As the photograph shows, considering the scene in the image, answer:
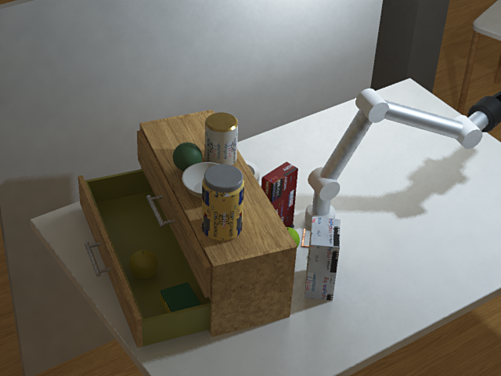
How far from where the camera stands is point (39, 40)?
239.2 centimetres

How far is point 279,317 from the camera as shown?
2.223m

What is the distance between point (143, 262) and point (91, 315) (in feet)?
2.810

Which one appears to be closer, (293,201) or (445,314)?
(445,314)

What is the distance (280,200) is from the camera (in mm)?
2377

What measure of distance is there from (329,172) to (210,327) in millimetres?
484

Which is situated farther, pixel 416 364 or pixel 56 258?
pixel 416 364

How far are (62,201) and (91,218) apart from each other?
1.273 feet

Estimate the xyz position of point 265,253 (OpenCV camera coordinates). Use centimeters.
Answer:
(3.2, 13.5, 208.2)

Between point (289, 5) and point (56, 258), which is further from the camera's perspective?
point (289, 5)

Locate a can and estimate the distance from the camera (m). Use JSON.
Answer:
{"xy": [221, 139], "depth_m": 2.238}

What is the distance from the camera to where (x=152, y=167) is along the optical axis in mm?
2336

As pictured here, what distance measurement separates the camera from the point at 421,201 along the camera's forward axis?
8.426 ft

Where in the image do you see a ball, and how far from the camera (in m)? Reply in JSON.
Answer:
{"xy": [186, 155], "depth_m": 2.237}

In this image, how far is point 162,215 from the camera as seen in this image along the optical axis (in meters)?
2.466

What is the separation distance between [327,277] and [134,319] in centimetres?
44.2

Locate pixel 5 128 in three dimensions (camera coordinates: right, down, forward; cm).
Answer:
(-60.1, -14.7, 247.6)

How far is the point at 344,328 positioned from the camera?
2.215 meters

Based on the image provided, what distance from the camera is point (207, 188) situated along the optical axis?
2035mm
